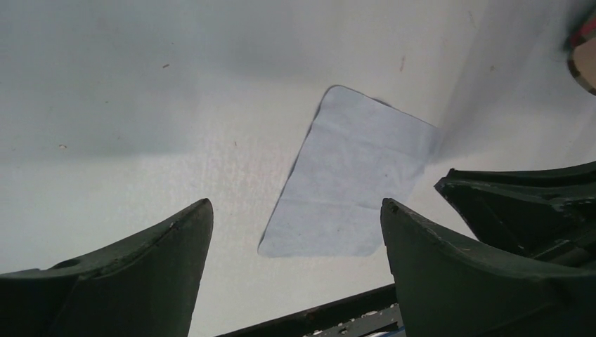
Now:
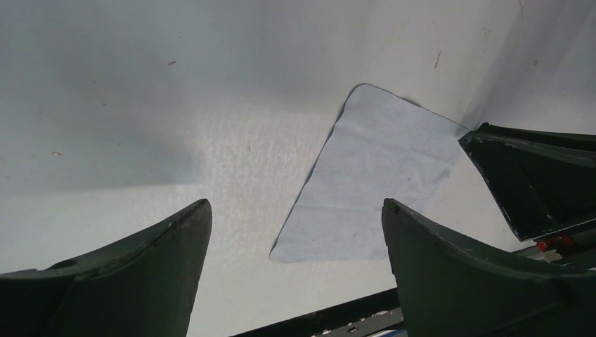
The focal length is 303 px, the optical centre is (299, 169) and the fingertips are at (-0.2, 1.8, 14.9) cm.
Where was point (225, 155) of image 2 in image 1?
[214, 150]
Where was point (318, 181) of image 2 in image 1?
[301, 176]
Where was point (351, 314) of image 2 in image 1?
[342, 314]
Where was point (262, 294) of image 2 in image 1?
[252, 290]
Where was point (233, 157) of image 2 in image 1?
[221, 152]
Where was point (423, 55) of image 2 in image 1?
[389, 60]
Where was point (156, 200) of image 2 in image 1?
[151, 192]
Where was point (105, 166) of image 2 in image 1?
[105, 158]
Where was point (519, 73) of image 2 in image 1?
[478, 77]
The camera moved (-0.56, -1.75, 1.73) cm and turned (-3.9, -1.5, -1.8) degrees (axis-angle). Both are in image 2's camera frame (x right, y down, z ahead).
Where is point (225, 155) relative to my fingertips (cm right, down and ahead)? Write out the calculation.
Match in image 1: (214, 150)
Lens distortion: small
With the camera's turn undone = (214, 150) rotated by (3.9, 1.5, 1.8) degrees = (223, 127)
Shift in y = 127 − 155 = -28 px
Pixels from centre = 127 − 169 = -42 px
Depth = (focal length × move down − pixels from centre × move ahead) ÷ shift = (303 × (-1.75) − (-42) × 1.73) ÷ (-28) = (-530.25 − (-72.66)) ÷ (-28) = -457.59 ÷ (-28) = 16.3 cm
Right of the camera = (x − centre x) × depth ÷ focal length = (225 − 299) × 16.3 ÷ 303 = -4.0 cm
Down from the camera = (y − centre y) × depth ÷ focal length = (155 − 169) × 16.3 ÷ 303 = -0.8 cm
Offset = (right, down, depth) − fingertips = (-4.0, -0.8, 16.3) − (-0.2, 1.8, 14.9) = (-3.8, -2.6, 1.4) cm
Would the fingertips close on that exact spot? no
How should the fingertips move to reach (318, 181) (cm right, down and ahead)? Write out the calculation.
Match in image 1: (301, 176)
Lens distortion: small
With the camera's turn undone = (301, 176) rotated by (3.9, 1.5, 1.8) degrees = (309, 156)
Shift in y = 156 − 181 = -25 px
Pixels from centre = 156 − 169 = -13 px
Depth = (focal length × move down − pixels from centre × move ahead) ÷ shift = (303 × (-1.75) − (-13) × 1.73) ÷ (-25) = (-530.25 − (-22.49)) ÷ (-25) = -507.76 ÷ (-25) = 20.3 cm
Right of the camera = (x − centre x) × depth ÷ focal length = (318 − 299) × 20.3 ÷ 303 = 1.3 cm
Down from the camera = (y − centre y) × depth ÷ focal length = (181 − 169) × 20.3 ÷ 303 = 0.8 cm
Offset = (right, down, depth) − fingertips = (1.3, 0.8, 20.3) − (-0.2, 1.8, 14.9) = (1.5, -1.0, 5.4) cm
Would the fingertips close on that exact spot? no
